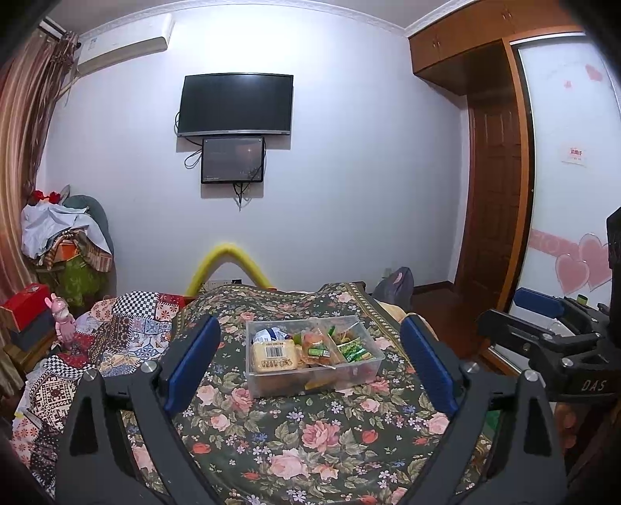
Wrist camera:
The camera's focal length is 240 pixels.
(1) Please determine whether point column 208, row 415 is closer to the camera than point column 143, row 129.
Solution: yes
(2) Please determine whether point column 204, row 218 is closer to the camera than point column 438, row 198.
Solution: yes
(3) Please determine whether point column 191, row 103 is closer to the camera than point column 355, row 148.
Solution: yes
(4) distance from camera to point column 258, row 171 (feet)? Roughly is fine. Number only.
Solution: 4
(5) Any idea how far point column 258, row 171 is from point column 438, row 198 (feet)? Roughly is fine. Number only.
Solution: 5
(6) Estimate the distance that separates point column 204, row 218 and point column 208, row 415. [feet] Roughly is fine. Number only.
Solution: 4
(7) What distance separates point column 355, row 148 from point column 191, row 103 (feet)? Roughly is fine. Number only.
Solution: 4
